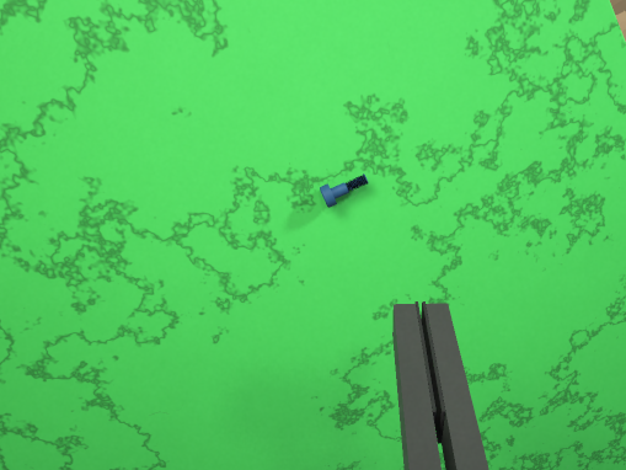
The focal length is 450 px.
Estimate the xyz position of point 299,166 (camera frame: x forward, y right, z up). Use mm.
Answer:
(229, -6, 34)

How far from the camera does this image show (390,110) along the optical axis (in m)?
0.222

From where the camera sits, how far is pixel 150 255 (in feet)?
0.787

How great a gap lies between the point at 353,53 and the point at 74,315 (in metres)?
0.192

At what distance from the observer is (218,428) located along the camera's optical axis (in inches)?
11.21

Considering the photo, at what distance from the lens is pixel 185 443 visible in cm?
28.6

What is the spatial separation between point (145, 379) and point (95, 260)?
0.246 feet

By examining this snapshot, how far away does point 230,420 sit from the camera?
0.930 ft

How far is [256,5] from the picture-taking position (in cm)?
20.1

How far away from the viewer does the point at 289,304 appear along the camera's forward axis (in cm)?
25.8

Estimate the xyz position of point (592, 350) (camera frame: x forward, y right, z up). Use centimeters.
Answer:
(29.3, 19.2, -7.9)

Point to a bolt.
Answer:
[341, 190]

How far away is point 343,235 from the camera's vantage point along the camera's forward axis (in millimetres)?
245
